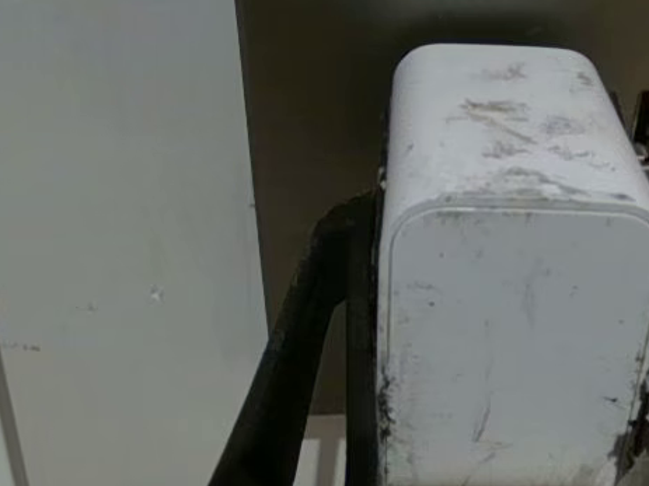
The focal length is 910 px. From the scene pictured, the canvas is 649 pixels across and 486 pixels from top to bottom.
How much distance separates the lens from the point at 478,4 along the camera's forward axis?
12.0 cm

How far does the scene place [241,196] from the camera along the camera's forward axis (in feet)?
0.50

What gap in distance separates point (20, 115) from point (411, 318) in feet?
0.27

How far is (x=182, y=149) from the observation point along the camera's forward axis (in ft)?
0.49

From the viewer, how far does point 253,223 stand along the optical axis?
15.6 cm

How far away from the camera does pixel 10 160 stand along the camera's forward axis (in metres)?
0.15

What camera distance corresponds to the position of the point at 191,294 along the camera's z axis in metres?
0.17

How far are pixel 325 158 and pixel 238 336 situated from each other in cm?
5.0

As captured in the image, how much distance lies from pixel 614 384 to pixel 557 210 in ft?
0.07

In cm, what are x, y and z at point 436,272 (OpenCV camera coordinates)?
(1.1, 0.3, 8.9)

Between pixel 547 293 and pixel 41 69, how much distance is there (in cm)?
8.8

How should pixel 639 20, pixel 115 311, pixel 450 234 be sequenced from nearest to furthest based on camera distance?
1. pixel 450 234
2. pixel 639 20
3. pixel 115 311

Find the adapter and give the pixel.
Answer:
(516, 307)

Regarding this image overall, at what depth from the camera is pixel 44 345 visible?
17.4cm

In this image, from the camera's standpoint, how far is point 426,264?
8.9 centimetres

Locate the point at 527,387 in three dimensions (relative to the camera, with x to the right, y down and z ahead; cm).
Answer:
(2.2, 1.5, 9.5)

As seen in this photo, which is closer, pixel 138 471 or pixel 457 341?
pixel 457 341
